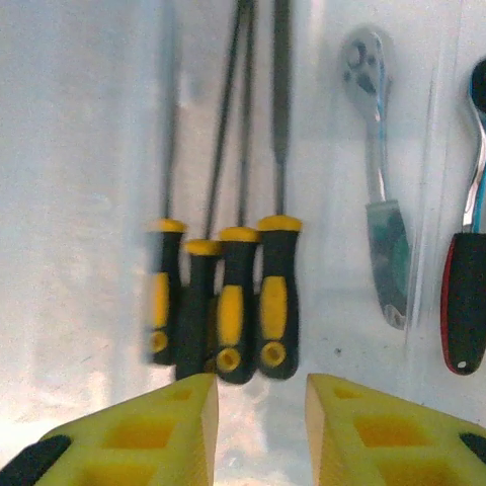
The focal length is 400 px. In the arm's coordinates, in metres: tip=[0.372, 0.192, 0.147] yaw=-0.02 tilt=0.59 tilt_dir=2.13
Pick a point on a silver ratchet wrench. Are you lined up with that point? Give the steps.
Silver ratchet wrench: at (381, 233)
Going straight down, the gripper lands at: (343, 315)
Gap right in the picture ≈ 0.021 m
Gap up in the picture ≈ 0.044 m
Picture right, in the arm's axes = (cos(yaw), sin(yaw)) = (cos(-0.02), sin(-0.02)) = (1.000, -0.020)
Picture up, in the arm's axes = (-sin(yaw), cos(yaw)) = (0.020, 1.000)
Move = gap right × picture right + gap up × picture up = 0.021 × (1.000, -0.020) + 0.044 × (0.020, 1.000) = (0.022, 0.044) m
Goal = tip + move = (0.372, 0.192) + (0.022, 0.044) = (0.394, 0.236) m
Distance to move = √(0.022² + 0.044²) = 0.049 m
Lined up (within 0.02 m)? 0.049 ≥ 0.02, so no
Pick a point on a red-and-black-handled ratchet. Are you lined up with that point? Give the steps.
Red-and-black-handled ratchet: at (476, 295)
Going straight down, the gripper lands at: (343, 315)
Gap right in the picture ≈ 0.064 m
Gap up in the picture ≈ 0.014 m
Picture right, in the arm's axes = (cos(yaw), sin(yaw)) = (cos(-0.02), sin(-0.02)) = (1.000, -0.020)
Picture up, in the arm's axes = (-sin(yaw), cos(yaw)) = (0.020, 1.000)
Move = gap right × picture right + gap up × picture up = 0.064 × (1.000, -0.020) + 0.014 × (0.020, 1.000) = (0.064, 0.013) m
Goal = tip + move = (0.372, 0.192) + (0.064, 0.013) = (0.436, 0.205) m
Distance to move = √(0.064² + 0.013²) = 0.065 m
Lined up (within 0.02 m)? 0.065 ≥ 0.02, so no
